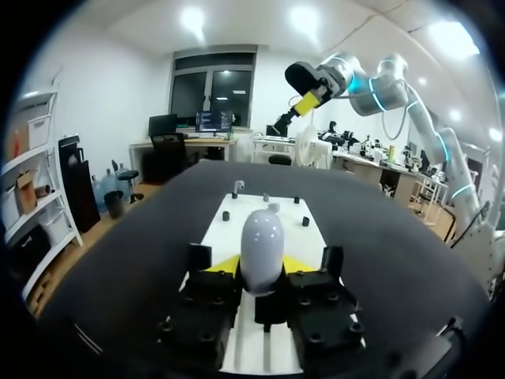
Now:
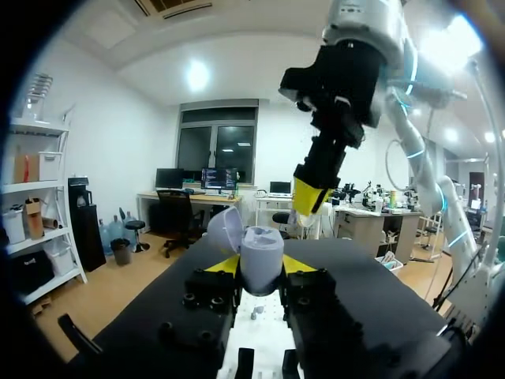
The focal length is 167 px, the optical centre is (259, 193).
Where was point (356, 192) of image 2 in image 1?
[354, 141]
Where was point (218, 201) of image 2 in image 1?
[213, 143]
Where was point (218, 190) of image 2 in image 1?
[213, 133]
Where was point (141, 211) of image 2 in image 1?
[134, 160]
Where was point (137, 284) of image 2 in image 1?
hidden
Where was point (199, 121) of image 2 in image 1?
[193, 67]
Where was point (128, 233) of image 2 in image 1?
[121, 184]
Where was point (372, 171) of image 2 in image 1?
[371, 127]
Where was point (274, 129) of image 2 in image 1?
[272, 75]
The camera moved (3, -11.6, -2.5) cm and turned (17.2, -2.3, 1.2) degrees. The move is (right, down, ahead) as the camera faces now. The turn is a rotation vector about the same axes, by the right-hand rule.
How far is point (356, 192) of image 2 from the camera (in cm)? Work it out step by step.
In image 1: (354, 141)
Lens distortion: too large to triangulate
Depth by eye ≈ 178.1 cm
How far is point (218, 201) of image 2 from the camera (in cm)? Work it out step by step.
In image 1: (213, 143)
Lens distortion: small
Without the rotation = (213, 143) rotated by (-17.2, 2.3, -1.2) degrees = (221, 196)
Disparity in y = 196 - 201 = -5 px, too small to triangulate
Depth by eye ≈ 211.9 cm
